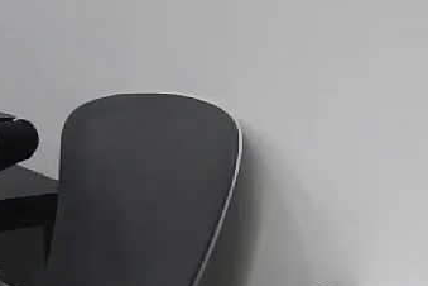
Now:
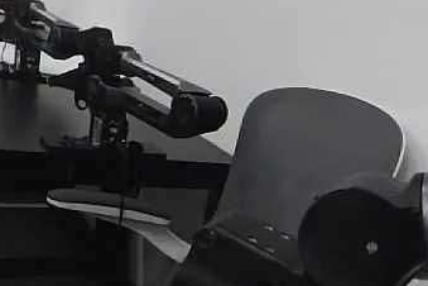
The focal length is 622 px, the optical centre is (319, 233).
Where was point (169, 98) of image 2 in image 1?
out of view
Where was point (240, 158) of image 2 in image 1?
[65, 185]
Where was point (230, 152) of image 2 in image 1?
[57, 179]
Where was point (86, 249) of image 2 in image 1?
out of view
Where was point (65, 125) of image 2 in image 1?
out of view
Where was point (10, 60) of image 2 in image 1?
out of view
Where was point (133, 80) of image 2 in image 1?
out of view
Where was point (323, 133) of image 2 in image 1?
[153, 140]
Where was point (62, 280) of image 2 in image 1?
out of view
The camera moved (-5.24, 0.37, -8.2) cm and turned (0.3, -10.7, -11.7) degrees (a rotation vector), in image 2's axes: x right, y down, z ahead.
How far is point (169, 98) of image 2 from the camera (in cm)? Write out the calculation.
In image 1: out of view, so can't triangulate
Depth by eye ~ 125.5 cm
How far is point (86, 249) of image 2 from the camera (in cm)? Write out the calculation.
In image 1: out of view, so can't triangulate
Depth by eye ~ 230.6 cm
